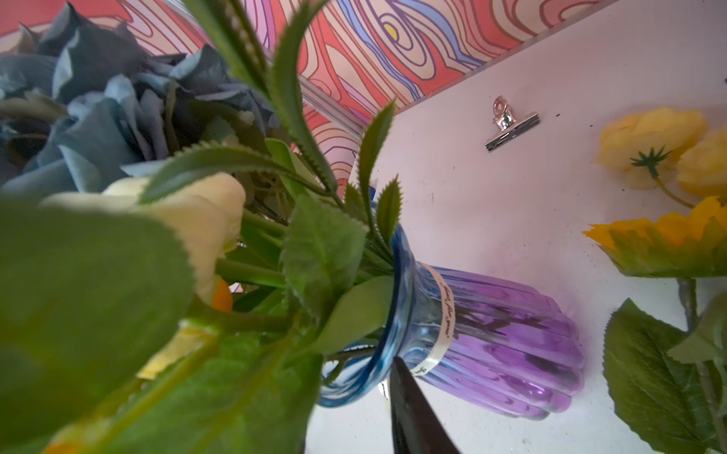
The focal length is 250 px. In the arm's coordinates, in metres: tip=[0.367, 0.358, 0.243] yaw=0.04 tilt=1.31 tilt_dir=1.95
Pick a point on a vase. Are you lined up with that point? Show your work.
Vase: pixel (511, 364)
Going straight down, the gripper lands at: (544, 409)
Gap right in the picture ~ 0.005 m, ignoring height (the point only appears left of the landing spot because of the viewpoint)
Gap up in the picture ~ 0.020 m
Picture right, in the arm's axes = (cos(yaw), sin(yaw)) = (cos(0.04), sin(0.04)) = (0.999, 0.040)
Picture up, in the arm's axes = (-sin(yaw), cos(yaw)) = (-0.040, 0.999)
Move = gap right * picture right + gap up * picture up = 0.005 * (0.999, 0.040) + 0.020 * (-0.040, 0.999) = (0.004, 0.020) m
Target = tip + move = (0.367, 0.358) + (0.004, 0.020) = (0.371, 0.378) m
Length of the move = sqrt(0.004**2 + 0.020**2) = 0.02040 m
Lined up (within 0.02 m)? 0.02040 >= 0.02, so no
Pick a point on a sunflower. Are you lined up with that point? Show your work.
Sunflower: pixel (645, 251)
Going straight down, the gripper lands at: (544, 409)
Gap right in the picture ~ 0.093 m
Gap up in the picture ~ 0.075 m
Picture right, in the arm's axes = (cos(yaw), sin(yaw)) = (cos(0.04), sin(0.04)) = (0.999, 0.040)
Picture up, in the arm's axes = (-sin(yaw), cos(yaw)) = (-0.040, 0.999)
Move = gap right * picture right + gap up * picture up = 0.093 * (0.999, 0.040) + 0.075 * (-0.040, 0.999) = (0.090, 0.079) m
Target = tip + move = (0.367, 0.358) + (0.090, 0.079) = (0.457, 0.437) m
Length of the move = sqrt(0.090**2 + 0.079**2) = 0.120 m
Lined up (within 0.02 m)? 0.120 >= 0.02, so no
